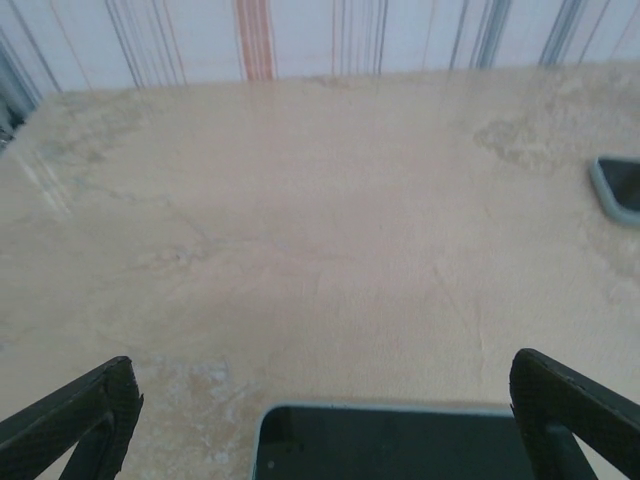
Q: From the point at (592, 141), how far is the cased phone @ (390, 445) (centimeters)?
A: Best guess: 34.6 centimeters.
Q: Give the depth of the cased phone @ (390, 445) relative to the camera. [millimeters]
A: 193 millimeters, roughly.
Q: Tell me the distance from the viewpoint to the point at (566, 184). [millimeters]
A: 327 millimeters or so.
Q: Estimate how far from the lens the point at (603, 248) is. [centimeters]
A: The camera is 28.1 centimeters from the point at (603, 248).
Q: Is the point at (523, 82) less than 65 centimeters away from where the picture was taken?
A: Yes
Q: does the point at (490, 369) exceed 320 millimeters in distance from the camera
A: No
